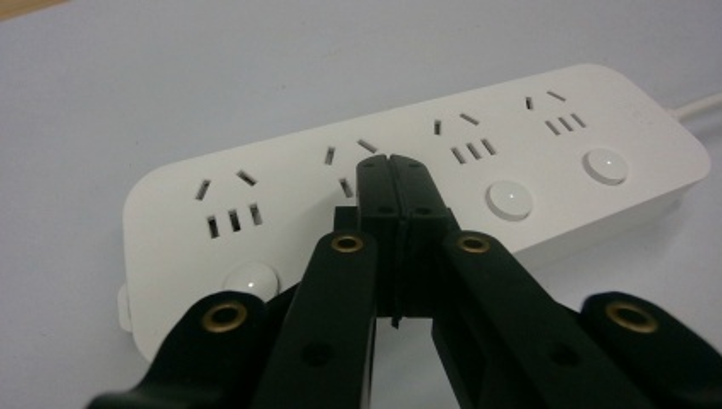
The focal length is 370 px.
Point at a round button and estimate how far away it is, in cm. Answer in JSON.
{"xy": [508, 195], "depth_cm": 12.1}
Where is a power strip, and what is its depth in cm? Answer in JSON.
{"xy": [561, 159], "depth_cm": 13.3}
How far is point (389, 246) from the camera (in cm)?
8.3
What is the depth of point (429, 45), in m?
0.222
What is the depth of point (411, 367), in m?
0.120
